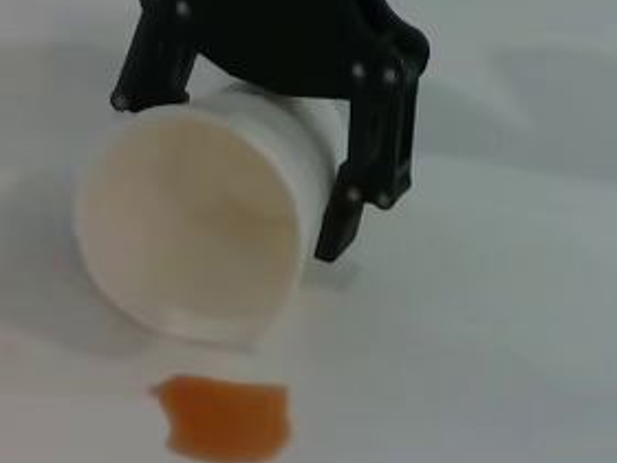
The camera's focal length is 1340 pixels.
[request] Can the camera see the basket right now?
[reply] no
